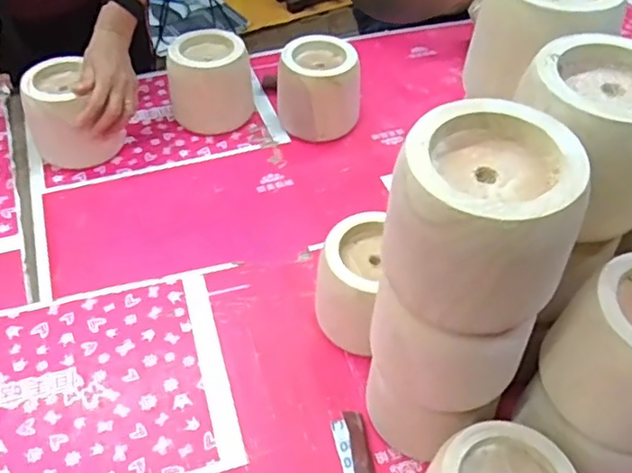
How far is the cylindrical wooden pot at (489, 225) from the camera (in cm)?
45.0
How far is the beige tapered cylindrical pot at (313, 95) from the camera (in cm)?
102.7
